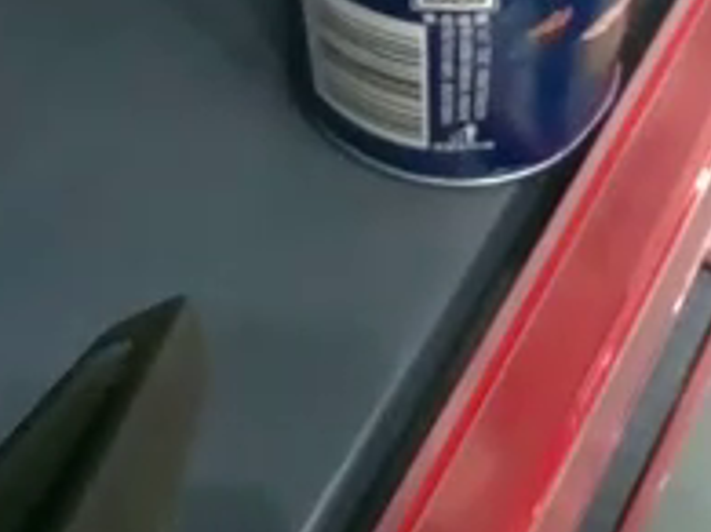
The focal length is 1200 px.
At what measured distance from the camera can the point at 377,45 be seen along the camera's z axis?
0.21 meters

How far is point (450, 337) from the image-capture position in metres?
0.23

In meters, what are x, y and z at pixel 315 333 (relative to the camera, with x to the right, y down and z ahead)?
(-0.007, 0.013, 0.226)

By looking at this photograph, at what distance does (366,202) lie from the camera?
0.24 meters

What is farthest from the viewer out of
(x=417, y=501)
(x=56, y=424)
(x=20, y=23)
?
(x=20, y=23)

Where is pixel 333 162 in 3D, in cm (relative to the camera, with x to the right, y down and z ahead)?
(-0.3, -2.0, 24.6)

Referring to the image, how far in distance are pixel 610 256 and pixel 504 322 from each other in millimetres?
32

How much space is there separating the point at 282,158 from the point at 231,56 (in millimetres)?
27

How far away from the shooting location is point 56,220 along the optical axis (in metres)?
0.24

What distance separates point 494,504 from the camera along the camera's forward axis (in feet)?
0.73

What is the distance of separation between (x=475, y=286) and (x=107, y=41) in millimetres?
92

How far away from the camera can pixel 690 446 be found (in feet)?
3.83

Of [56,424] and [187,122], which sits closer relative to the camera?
[56,424]

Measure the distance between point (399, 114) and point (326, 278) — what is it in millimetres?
33

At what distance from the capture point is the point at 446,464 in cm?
21.3

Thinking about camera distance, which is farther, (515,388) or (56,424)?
(515,388)

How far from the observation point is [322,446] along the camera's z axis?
0.704 feet

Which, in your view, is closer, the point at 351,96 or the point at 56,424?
the point at 56,424

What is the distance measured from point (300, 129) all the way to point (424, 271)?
41mm

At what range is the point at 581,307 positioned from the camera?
9.40 inches

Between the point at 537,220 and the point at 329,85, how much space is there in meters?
0.05

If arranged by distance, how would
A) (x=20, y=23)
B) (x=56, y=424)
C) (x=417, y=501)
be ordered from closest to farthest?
(x=56, y=424)
(x=417, y=501)
(x=20, y=23)

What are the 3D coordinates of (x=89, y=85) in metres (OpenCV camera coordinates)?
(-0.051, -0.035, 0.258)
